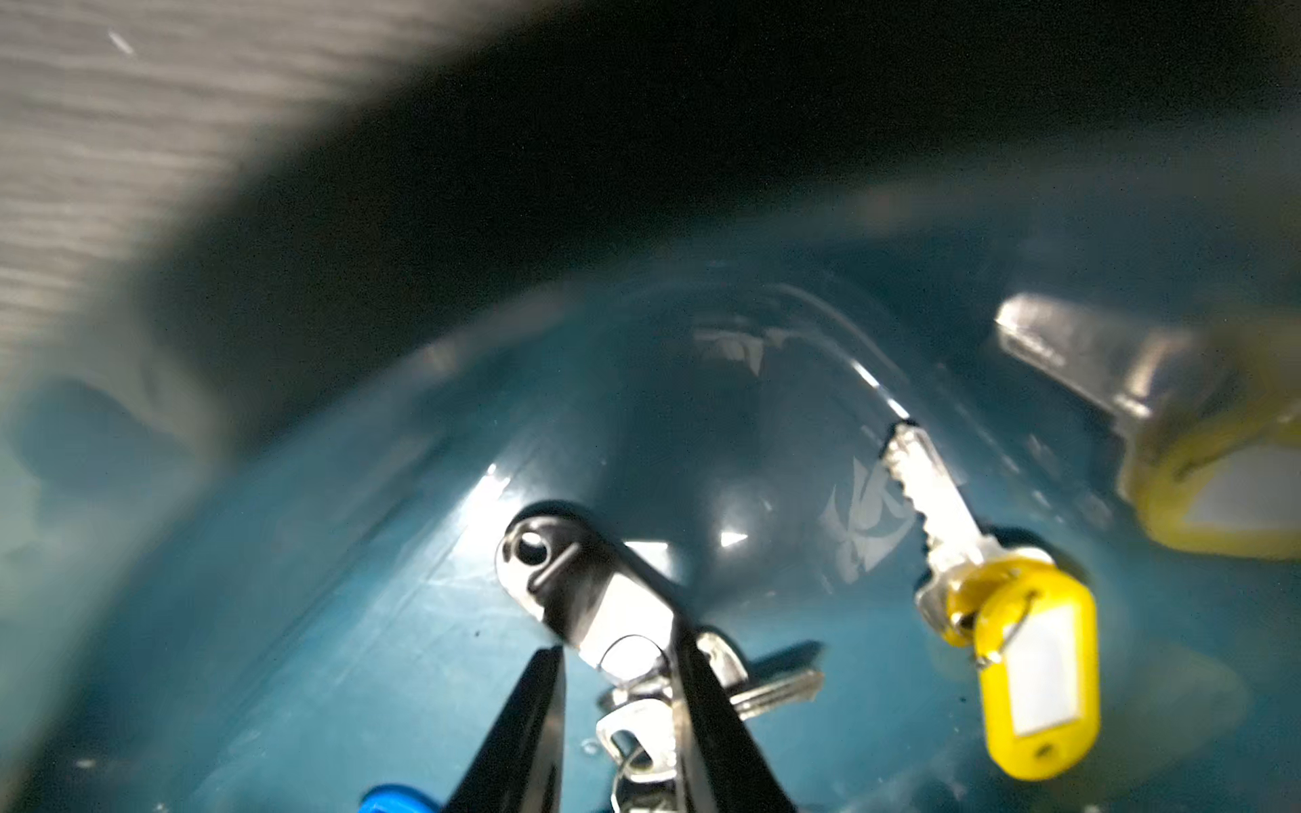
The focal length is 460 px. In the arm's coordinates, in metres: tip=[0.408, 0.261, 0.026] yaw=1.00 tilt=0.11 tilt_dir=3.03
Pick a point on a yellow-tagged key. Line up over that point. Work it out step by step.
Yellow-tagged key: pixel (1027, 669)
Where the gripper would land: (637, 644)
Error right in the picture ≈ 0.079 m
Error up in the picture ≈ 0.002 m
Picture right, in the arm's axes = (cos(yaw), sin(yaw)) = (cos(1.00), sin(1.00)) = (0.540, 0.841)
Picture up, in the arm's axes = (-sin(yaw), cos(yaw)) = (-0.841, 0.540)
Move = error right × picture right + error up × picture up = 0.079 × (0.540, 0.841) + 0.002 × (-0.841, 0.540) = (0.041, 0.068) m
Goal = tip + move = (0.408, 0.261) + (0.041, 0.068) = (0.449, 0.329) m
Distance to move = √(0.041² + 0.068²) = 0.079 m
Lined up before moving (within 0.02 m)? 0.079 ≥ 0.02, so no
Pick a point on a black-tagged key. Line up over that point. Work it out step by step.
Black-tagged key: pixel (563, 570)
Where the gripper would land: (637, 644)
Error right in the picture ≈ -0.016 m
Error up in the picture ≈ 0.016 m
Picture right, in the arm's axes = (cos(yaw), sin(yaw)) = (cos(1.00), sin(1.00)) = (0.540, 0.841)
Picture up, in the arm's axes = (-sin(yaw), cos(yaw)) = (-0.841, 0.540)
Move = error right × picture right + error up × picture up = -0.016 × (0.540, 0.841) + 0.016 × (-0.841, 0.540) = (-0.022, -0.005) m
Goal = tip + move = (0.408, 0.261) + (-0.022, -0.005) = (0.386, 0.256) m
Distance to move = √((-0.022)² + (-0.005)²) = 0.023 m
Lined up before moving (within 0.02 m)? 0.023 ≥ 0.02, so no
